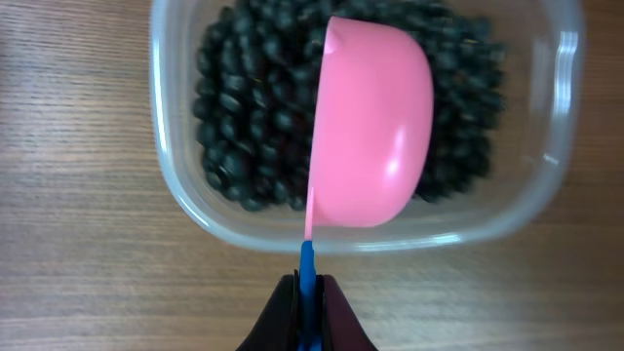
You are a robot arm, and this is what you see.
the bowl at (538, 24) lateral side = Right
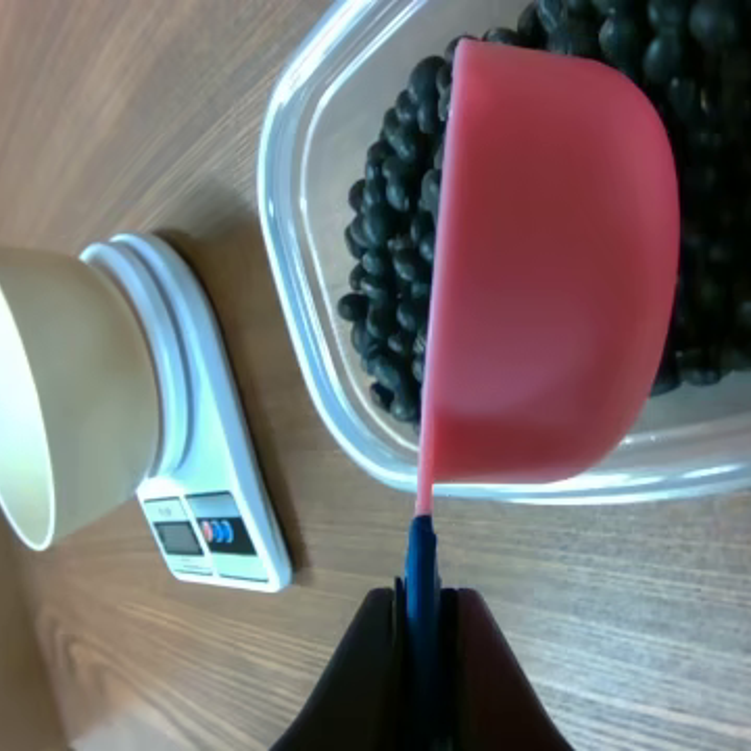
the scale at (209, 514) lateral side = Left
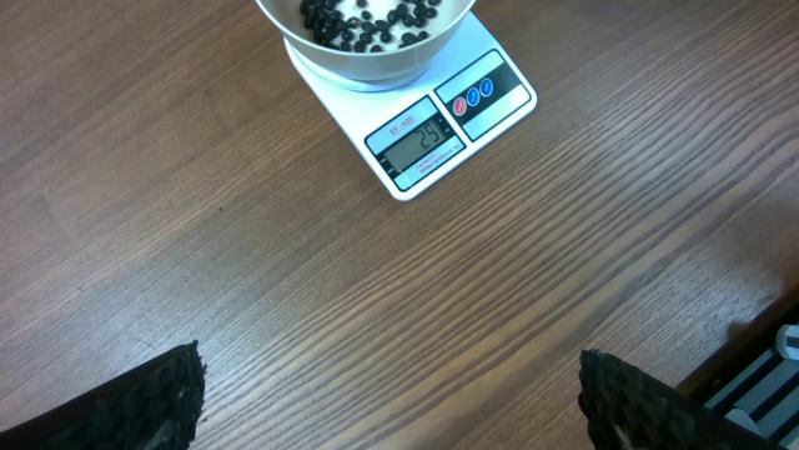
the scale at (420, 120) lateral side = Right
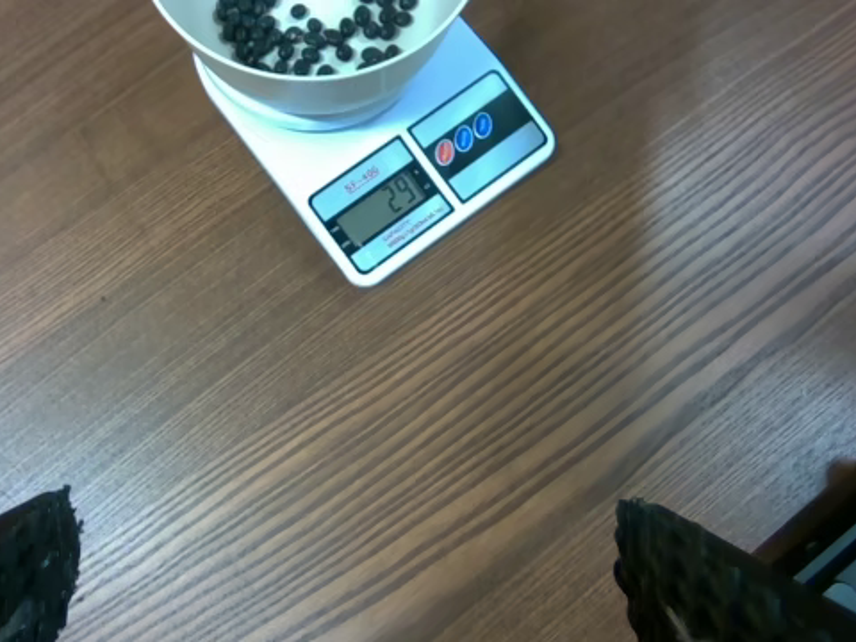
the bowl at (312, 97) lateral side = Left
